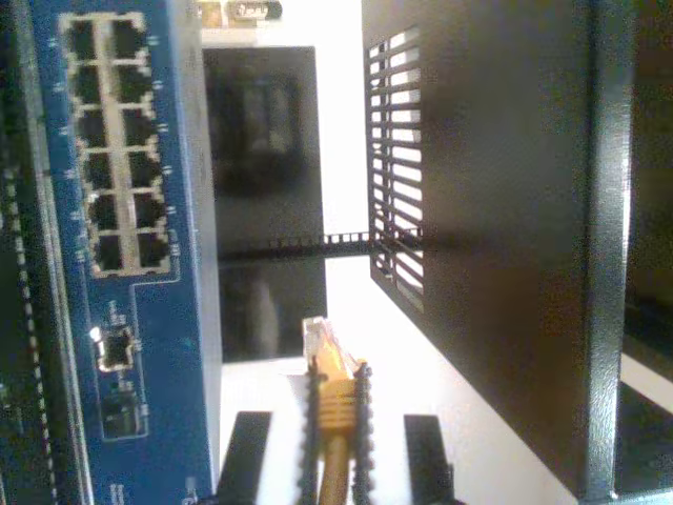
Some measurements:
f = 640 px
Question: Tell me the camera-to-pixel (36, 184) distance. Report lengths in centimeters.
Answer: 20.3 cm

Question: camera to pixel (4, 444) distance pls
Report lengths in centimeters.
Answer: 21.5 cm

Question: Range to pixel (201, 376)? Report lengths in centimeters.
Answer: 23.6 cm

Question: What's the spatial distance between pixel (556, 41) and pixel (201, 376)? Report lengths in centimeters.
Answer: 19.9 cm

